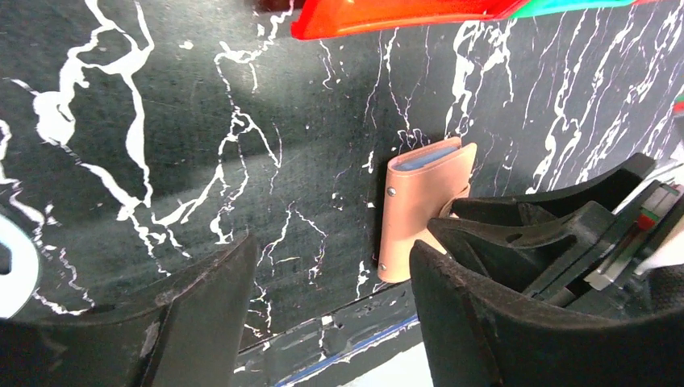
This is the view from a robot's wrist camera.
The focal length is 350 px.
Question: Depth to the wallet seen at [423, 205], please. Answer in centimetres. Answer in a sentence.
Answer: Relative to the camera, the wallet seen at [423, 205] sits at a depth of 24.5cm.

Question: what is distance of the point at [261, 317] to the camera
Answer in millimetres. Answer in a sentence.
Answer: The point at [261, 317] has a depth from the camera of 248mm.

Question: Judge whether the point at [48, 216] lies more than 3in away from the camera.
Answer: yes

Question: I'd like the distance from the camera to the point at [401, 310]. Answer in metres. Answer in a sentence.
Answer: From where the picture was taken, the point at [401, 310] is about 0.352m away.

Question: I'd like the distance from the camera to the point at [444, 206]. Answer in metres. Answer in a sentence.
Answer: In this image, the depth of the point at [444, 206] is roughly 0.261m.

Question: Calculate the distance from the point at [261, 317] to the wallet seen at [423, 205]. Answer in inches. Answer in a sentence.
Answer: The Euclidean distance from the point at [261, 317] to the wallet seen at [423, 205] measures 5.5in.

